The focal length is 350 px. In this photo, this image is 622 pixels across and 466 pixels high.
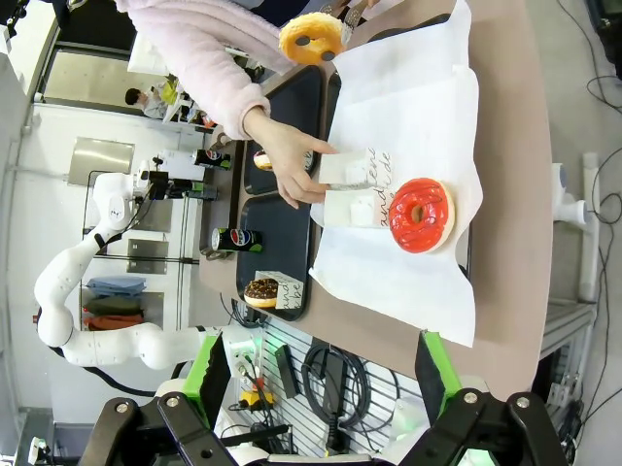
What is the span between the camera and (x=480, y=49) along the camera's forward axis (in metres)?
0.379

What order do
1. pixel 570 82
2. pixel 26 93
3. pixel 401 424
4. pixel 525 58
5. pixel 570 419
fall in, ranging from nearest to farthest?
pixel 525 58
pixel 401 424
pixel 570 419
pixel 570 82
pixel 26 93

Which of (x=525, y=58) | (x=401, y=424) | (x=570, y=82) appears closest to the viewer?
(x=525, y=58)

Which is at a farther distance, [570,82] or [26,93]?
[26,93]

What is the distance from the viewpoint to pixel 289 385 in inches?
37.88

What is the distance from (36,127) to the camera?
2.832 metres

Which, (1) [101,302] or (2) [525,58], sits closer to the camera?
(2) [525,58]

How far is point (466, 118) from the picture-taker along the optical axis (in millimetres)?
354

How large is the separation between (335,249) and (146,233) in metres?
3.277

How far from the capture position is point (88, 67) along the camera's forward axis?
3.119 m

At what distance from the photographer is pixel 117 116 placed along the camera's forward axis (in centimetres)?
333.0

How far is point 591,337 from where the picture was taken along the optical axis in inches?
33.16

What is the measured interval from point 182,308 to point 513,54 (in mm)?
3727

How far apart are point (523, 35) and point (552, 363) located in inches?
38.72

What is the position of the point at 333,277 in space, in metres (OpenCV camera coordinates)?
(0.035, 0.059, 0.558)

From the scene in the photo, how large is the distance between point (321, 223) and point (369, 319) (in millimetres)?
181

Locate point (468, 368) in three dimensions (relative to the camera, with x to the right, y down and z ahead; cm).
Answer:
(19.0, 15.6, 37.7)

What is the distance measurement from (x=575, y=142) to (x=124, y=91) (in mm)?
4134

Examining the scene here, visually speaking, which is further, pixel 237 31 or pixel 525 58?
pixel 237 31

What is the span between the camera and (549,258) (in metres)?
0.310

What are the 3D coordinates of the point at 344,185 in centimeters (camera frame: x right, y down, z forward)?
(5.2, -8.5, 54.8)

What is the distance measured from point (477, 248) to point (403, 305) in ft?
0.396

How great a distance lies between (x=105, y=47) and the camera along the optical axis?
3.078m
